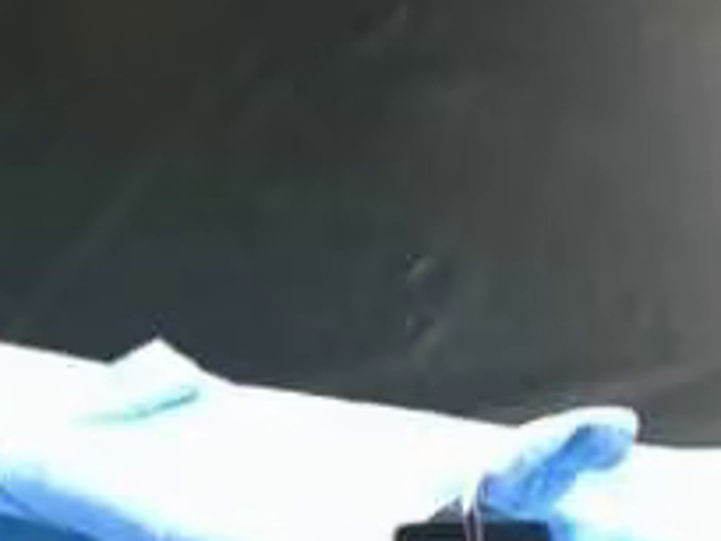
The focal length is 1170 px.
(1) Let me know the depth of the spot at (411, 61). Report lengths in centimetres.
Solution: 47.3 centimetres
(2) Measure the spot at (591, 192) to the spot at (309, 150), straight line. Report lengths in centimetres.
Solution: 10.4 centimetres
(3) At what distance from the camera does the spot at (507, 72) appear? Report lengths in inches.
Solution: 18.3 inches
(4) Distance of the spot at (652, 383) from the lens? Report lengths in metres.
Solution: 0.333 metres
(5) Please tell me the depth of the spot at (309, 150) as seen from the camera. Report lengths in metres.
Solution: 0.430 metres
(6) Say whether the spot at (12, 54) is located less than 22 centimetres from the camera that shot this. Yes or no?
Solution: No
